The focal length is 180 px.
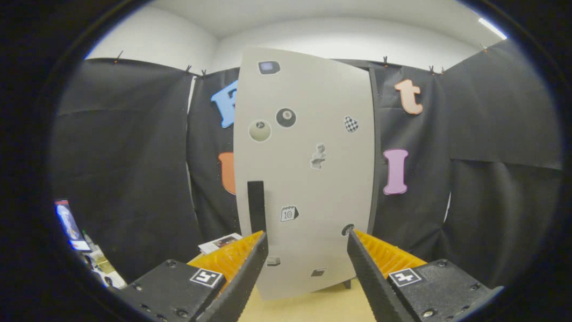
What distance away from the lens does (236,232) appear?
1.094m

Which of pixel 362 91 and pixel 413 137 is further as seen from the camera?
pixel 413 137

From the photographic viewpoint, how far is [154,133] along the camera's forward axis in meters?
0.948

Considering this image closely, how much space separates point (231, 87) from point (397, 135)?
1215mm

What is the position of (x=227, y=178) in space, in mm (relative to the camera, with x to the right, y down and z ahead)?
(-395, 130, 1138)

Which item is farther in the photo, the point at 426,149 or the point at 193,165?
the point at 193,165

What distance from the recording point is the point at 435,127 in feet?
2.794

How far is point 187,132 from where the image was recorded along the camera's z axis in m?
1.219

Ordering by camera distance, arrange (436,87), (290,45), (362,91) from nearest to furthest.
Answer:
(362,91) < (436,87) < (290,45)

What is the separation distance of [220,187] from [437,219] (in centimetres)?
158.4

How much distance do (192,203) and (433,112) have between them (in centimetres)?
188.3

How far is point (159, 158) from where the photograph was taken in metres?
0.979

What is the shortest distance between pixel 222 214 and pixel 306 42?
5.334 ft

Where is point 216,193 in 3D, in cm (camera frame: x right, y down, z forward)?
(-49.1, 25.2, 114.9)

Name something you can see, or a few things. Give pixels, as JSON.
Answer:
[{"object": "shoe cabinet", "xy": [306, 163]}, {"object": "flat printed card", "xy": [220, 243]}, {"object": "light wooden tabletop", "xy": [304, 316]}, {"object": "narrow dark handle strip", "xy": [256, 207]}]

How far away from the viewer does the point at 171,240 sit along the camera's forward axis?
931mm

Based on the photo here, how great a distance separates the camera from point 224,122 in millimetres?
1167

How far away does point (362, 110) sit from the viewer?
0.421m
